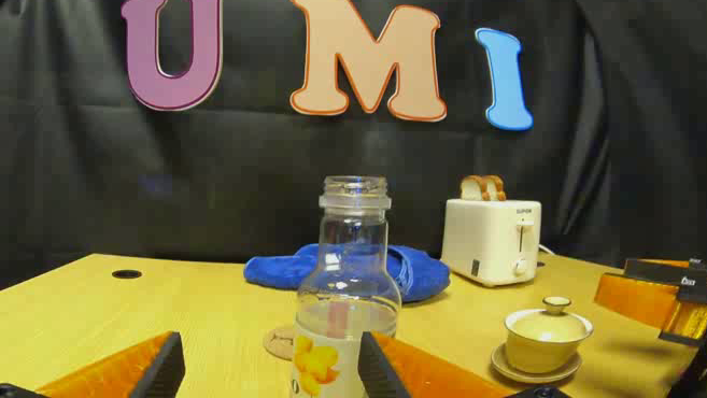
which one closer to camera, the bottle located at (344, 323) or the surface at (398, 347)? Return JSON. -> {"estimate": "surface at (398, 347)"}
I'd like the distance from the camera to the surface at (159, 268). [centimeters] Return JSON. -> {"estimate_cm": 53.6}
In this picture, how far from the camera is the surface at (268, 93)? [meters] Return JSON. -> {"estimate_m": 0.587}
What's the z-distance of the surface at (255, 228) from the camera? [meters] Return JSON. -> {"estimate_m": 0.617}
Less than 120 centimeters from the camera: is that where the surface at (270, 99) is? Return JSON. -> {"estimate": true}
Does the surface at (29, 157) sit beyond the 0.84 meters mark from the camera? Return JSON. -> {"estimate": false}
